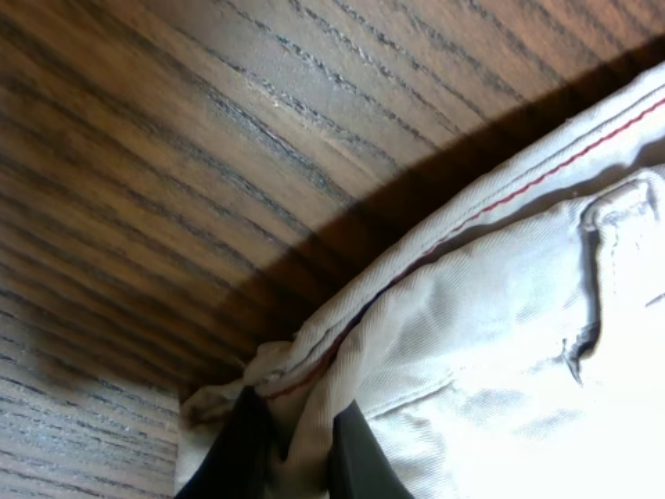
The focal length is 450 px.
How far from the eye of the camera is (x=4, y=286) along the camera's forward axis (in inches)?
2.89

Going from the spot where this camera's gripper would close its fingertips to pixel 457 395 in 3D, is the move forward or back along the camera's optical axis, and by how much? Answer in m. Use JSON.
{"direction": "forward", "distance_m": 0.020}

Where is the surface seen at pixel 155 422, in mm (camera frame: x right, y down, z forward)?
(-38, 37, 93)

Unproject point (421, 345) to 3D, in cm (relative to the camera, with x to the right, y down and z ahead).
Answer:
(2.0, 2.2, 10.4)

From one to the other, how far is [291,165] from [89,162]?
0.116ft

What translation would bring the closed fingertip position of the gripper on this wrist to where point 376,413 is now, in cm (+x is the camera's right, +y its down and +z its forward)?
(1.9, 0.5, 1.4)

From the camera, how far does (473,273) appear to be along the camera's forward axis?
100 millimetres

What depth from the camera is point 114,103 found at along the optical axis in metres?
0.07

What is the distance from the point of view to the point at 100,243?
77 millimetres

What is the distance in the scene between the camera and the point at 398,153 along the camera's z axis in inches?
3.63

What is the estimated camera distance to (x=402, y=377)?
0.351ft

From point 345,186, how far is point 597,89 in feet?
0.20

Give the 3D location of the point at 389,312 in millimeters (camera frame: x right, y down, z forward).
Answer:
(12, 14, 98)

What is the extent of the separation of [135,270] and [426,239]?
57 mm

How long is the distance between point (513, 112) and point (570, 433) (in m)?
0.09

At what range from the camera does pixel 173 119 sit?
0.245 ft

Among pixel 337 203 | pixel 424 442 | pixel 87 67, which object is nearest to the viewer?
pixel 87 67

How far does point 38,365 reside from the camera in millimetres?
80

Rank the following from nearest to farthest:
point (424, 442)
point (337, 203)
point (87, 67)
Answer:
1. point (87, 67)
2. point (337, 203)
3. point (424, 442)

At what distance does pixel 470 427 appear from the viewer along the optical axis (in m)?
0.12

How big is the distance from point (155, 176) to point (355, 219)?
4.0 cm

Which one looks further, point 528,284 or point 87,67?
point 528,284

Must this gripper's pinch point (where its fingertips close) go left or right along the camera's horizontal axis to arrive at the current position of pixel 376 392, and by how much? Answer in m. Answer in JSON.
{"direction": "right", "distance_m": 0.018}

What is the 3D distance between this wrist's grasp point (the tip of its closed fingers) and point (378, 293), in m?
0.03

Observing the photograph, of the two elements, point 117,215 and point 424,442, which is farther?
point 424,442

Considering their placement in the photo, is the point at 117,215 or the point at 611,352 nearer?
the point at 117,215

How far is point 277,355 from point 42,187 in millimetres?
54
